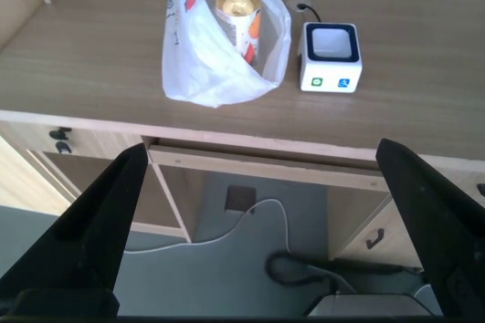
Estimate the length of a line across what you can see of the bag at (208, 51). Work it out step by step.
Actual span ≈ 20.9 cm
Edge pixels: (163, 51), (289, 51)
Apparent span = 289 − 163 = 126 px
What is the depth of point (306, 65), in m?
0.494
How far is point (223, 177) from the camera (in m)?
1.272
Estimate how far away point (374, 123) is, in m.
0.496
